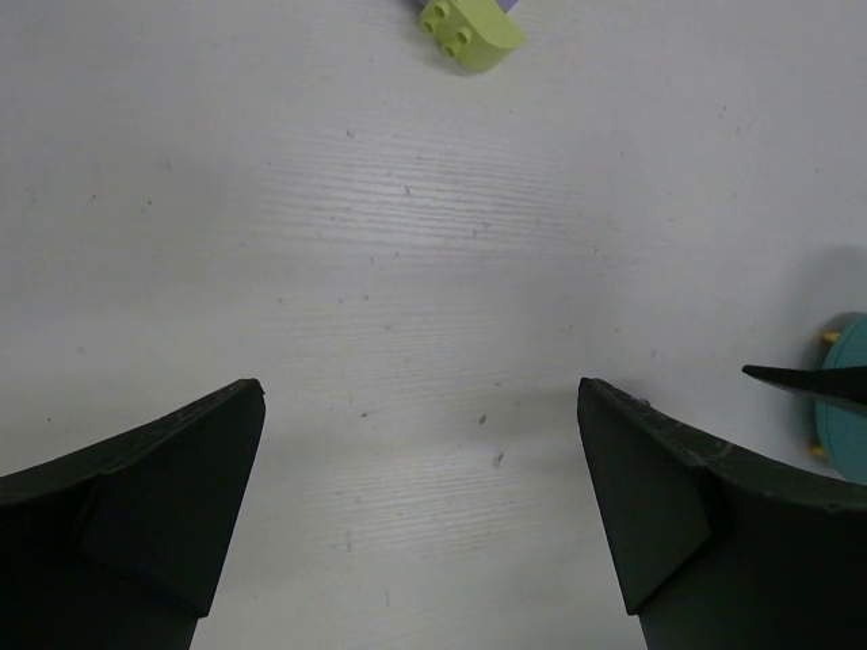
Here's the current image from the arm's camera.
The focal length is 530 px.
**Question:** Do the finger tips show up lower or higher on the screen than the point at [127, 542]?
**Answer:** higher

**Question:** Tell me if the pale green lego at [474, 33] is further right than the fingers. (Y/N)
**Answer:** Y

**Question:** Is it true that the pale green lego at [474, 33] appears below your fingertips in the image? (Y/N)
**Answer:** N

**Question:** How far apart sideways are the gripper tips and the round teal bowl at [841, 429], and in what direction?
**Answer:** right: 0.296 metres

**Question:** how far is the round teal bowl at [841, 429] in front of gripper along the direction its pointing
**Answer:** 0.099 metres

